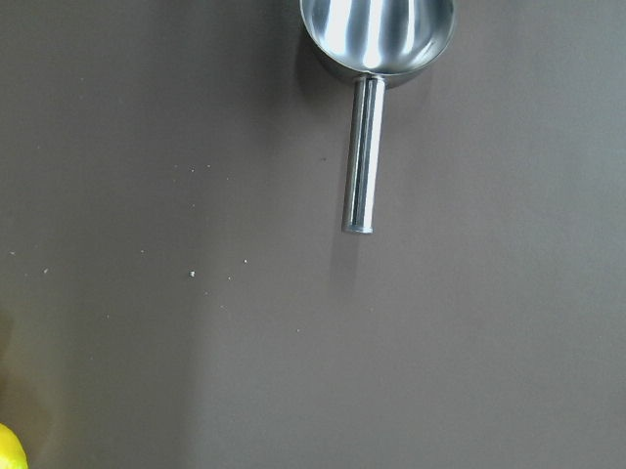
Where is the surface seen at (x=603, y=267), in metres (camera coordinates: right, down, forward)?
(0.215, 0.025, 0.335)

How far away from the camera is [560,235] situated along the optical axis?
0.332m

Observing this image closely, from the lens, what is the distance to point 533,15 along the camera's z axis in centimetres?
32.5

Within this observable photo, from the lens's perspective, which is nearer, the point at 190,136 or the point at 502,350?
the point at 190,136

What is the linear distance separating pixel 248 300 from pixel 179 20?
0.198m

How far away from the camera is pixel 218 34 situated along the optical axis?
309mm

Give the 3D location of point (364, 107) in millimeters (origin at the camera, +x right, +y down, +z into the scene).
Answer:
(30, -75, 271)

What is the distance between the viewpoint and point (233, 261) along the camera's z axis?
0.315m

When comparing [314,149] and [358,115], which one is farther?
[314,149]

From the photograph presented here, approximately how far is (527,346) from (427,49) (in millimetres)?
222

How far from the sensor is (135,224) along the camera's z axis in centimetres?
30.9

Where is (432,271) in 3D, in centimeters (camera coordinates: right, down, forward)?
(8.5, 2.7, 32.6)

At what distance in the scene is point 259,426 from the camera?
0.320m

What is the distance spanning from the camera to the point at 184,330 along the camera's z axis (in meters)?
0.314

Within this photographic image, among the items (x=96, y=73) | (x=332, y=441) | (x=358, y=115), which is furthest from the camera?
(x=332, y=441)

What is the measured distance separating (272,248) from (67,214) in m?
0.140

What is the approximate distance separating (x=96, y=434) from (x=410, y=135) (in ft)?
0.993

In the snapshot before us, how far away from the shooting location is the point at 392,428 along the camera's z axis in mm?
327

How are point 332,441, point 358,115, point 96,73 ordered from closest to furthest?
1. point 358,115
2. point 96,73
3. point 332,441

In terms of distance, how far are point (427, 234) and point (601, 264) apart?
0.134m

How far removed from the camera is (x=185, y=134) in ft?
1.015

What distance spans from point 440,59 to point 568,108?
10.2 centimetres

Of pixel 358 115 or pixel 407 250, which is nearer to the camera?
pixel 358 115
